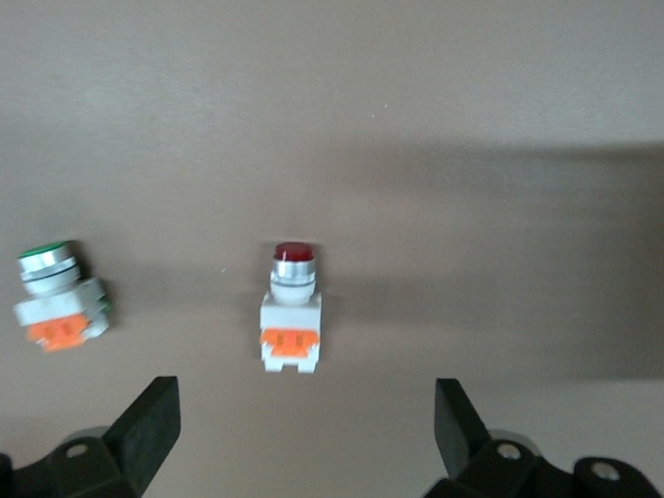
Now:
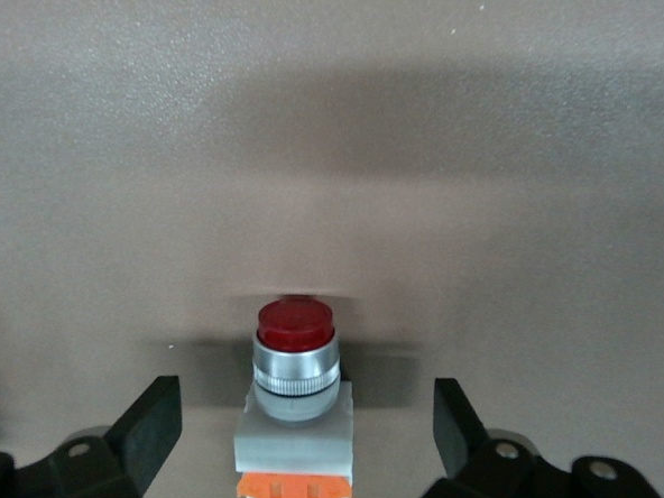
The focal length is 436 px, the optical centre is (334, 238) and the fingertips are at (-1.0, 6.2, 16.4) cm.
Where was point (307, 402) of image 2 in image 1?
[297, 290]
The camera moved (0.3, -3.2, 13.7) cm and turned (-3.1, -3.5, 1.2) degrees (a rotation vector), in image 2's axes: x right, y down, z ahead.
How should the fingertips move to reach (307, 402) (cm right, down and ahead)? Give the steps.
Match in image 1: (297, 290)
Lens distortion: small
With the camera's turn undone = (297, 290) rotated by (3.1, 3.5, -1.2) degrees = (325, 267)
Shift in y = 267 - 402 = -135 px
Pixels from centre = 267 - 238 = 29 px
Depth = (focal length · move down - pixels from centre · move ahead) / shift = (436 · (-3.2) - 29 · 13.7) / (-135) = (-1395.2 - 397.3) / (-135) = -1792.5 / (-135) = 13.3 cm
Right of the camera = (x - centre x) · depth / focal length = (307 - 334) · 13.3 / 436 = -0.8 cm
Down from the camera = (y - centre y) · depth / focal length = (402 - 238) · 13.3 / 436 = 5.0 cm
Offset = (right, down, depth) - fingertips = (-0.8, 5.0, 13.3) - (-1.0, 6.2, 16.4) = (0.2, -1.2, -3.1) cm
Would closing now pinch that exact spot? maybe
